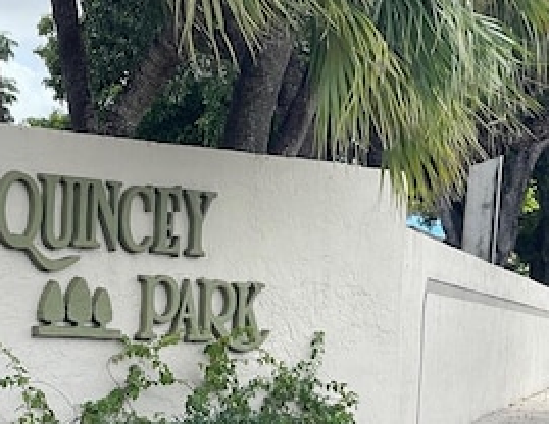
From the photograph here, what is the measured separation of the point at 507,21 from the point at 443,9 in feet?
6.25

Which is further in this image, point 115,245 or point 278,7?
point 115,245

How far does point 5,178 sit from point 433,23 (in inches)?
111

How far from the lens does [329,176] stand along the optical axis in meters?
12.0

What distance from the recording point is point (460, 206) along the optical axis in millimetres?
26216

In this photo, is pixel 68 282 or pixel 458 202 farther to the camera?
pixel 458 202

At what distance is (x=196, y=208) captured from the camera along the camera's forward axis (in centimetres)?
1104

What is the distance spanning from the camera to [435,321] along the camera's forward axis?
1492 cm

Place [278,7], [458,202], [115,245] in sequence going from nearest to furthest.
1. [278,7]
2. [115,245]
3. [458,202]

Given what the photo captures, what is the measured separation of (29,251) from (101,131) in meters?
2.33

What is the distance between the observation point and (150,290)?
10.8 meters

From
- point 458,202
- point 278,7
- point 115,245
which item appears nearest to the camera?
point 278,7

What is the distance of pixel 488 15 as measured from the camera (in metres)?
11.2

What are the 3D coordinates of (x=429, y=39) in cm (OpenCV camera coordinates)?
(90, -100, 949)

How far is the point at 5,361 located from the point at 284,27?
8.99ft

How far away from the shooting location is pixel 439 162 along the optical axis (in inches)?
401

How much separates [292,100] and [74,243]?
149 inches

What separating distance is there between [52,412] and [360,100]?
9.31 feet

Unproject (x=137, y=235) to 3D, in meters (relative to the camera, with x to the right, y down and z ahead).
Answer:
(-0.92, 0.16, 10.77)

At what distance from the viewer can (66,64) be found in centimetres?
1219

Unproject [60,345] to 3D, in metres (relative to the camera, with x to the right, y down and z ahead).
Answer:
(-1.38, 0.86, 10.33)

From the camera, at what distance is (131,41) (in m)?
15.7
